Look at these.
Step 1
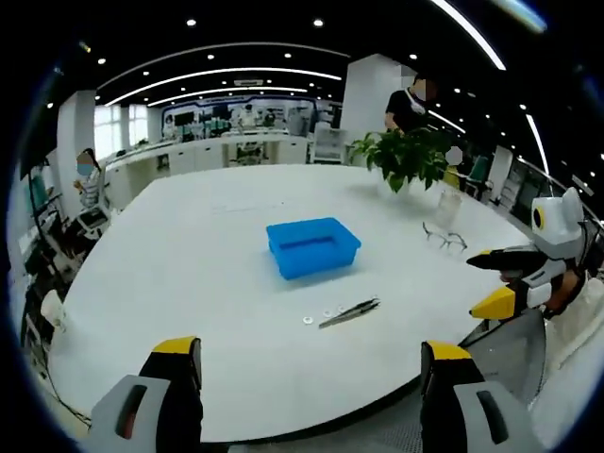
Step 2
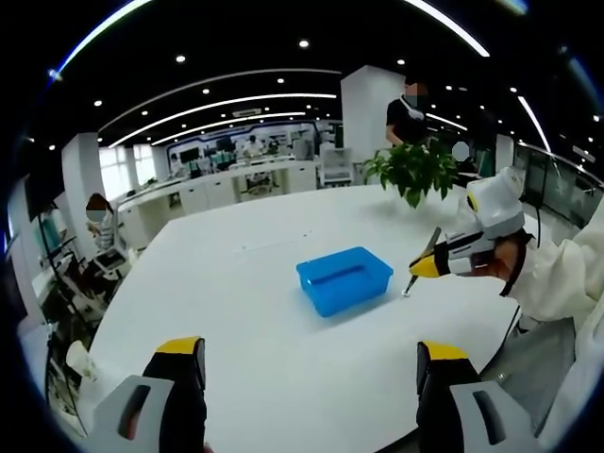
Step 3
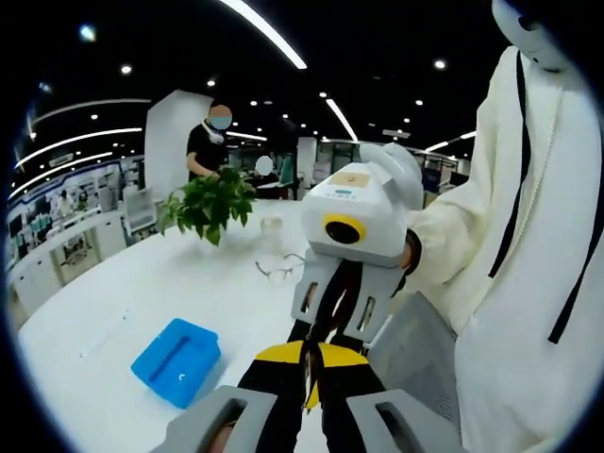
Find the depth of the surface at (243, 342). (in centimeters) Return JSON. {"answer_cm": 35.1}
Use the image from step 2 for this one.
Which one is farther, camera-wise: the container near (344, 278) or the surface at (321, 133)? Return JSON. {"answer": "surface at (321, 133)"}
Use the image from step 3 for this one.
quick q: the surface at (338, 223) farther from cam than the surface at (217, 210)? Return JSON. {"answer": false}
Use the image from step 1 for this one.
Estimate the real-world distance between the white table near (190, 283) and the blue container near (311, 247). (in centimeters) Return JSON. {"answer_cm": 25.6}
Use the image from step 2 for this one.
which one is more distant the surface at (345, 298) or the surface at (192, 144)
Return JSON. {"answer": "surface at (192, 144)"}
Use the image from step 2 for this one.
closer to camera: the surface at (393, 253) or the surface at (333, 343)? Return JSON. {"answer": "surface at (333, 343)"}
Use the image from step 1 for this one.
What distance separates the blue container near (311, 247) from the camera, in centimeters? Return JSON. {"answer_cm": 42.1}
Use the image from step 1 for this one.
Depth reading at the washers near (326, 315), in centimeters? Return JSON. {"answer_cm": 29.3}
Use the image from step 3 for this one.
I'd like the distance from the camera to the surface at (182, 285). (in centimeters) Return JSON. {"answer_cm": 49.8}
